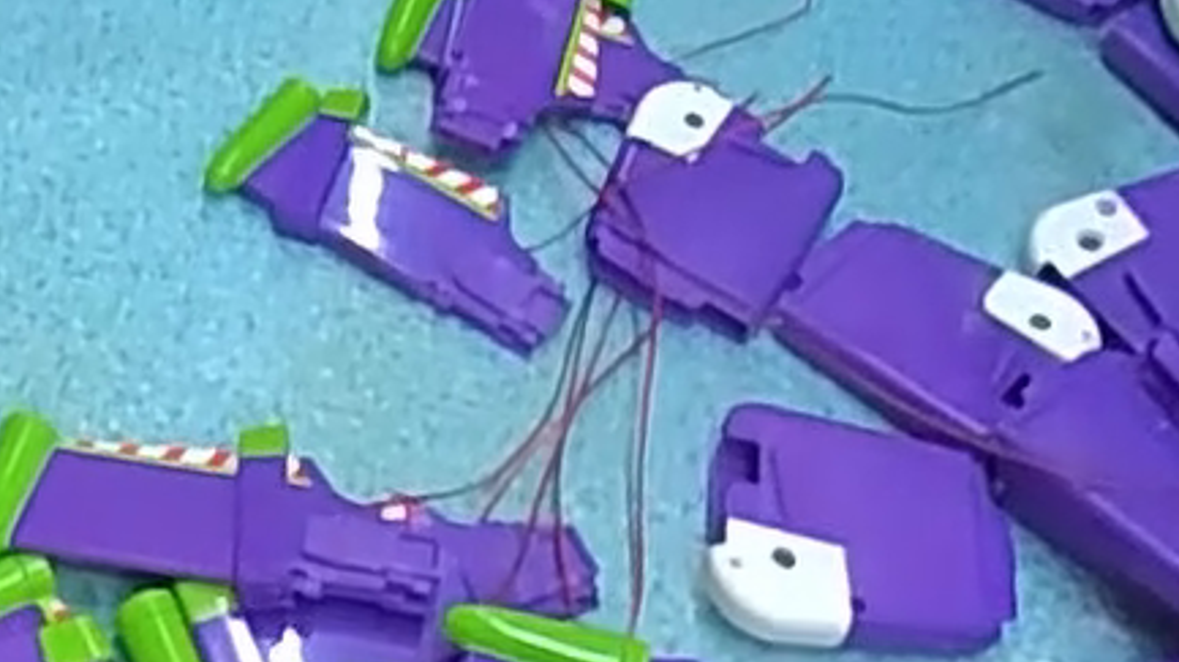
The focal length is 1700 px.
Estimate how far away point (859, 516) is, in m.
0.34
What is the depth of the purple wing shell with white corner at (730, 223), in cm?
40.7
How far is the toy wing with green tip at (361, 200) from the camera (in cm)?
40.4
